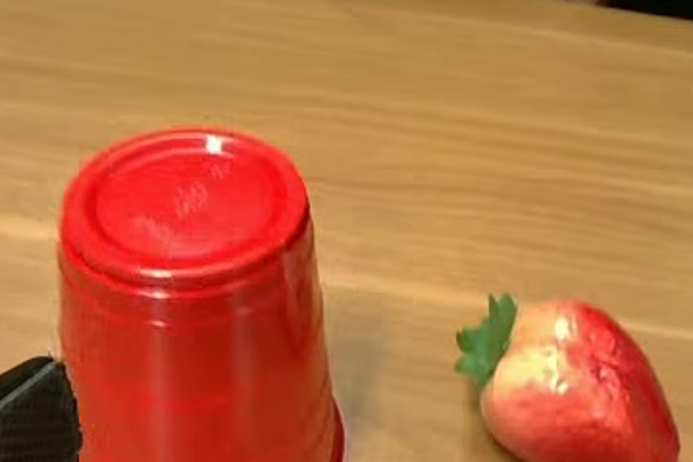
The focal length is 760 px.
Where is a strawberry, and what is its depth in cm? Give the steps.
Pixel: (574, 401)
Endpoints: (478, 385), (664, 400)
Size in pixels = √((664 − 478)² + (400 − 385)²) = 187 px
Real size ≈ 6.4 cm
Distance from the camera = focal length × real size / size in pixels = 760 × 6.4 / 187 = 26.0 cm
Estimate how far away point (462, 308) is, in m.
0.328
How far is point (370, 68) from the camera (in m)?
0.489
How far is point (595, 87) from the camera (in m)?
0.507
